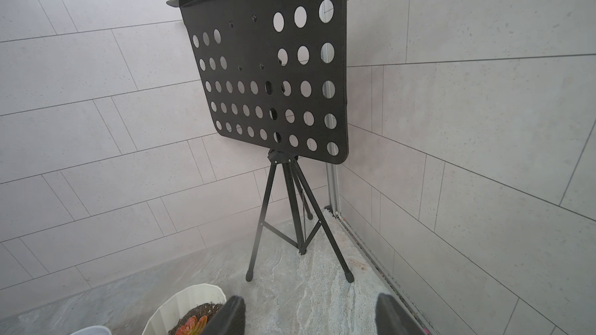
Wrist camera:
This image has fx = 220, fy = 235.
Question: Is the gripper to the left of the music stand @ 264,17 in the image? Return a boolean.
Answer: False

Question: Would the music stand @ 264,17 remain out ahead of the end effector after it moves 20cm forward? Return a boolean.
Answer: True

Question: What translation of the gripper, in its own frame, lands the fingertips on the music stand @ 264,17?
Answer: Left: 7.4cm, up: 14.1cm and forward: 35.2cm

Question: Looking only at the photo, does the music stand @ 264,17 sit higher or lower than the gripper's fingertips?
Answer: Higher

